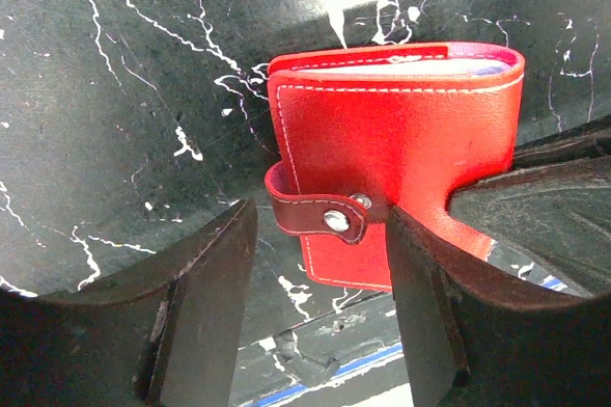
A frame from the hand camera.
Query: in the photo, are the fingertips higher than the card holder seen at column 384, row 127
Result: No
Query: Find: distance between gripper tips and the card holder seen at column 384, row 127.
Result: About 4.4 centimeters
